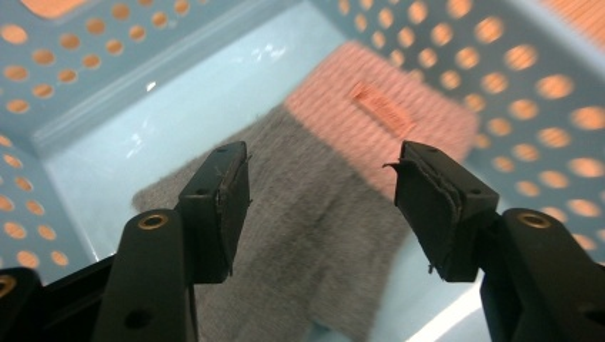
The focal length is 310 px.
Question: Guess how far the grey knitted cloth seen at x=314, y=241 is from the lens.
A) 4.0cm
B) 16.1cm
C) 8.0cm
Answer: B

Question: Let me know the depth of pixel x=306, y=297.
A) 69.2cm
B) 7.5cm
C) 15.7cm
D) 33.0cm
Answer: C

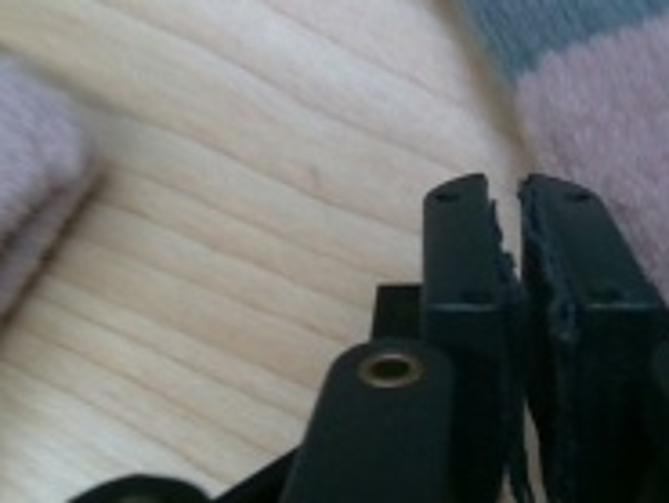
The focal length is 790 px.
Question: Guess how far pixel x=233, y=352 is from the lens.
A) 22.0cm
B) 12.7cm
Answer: B

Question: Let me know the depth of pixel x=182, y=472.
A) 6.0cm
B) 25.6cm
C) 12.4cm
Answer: C

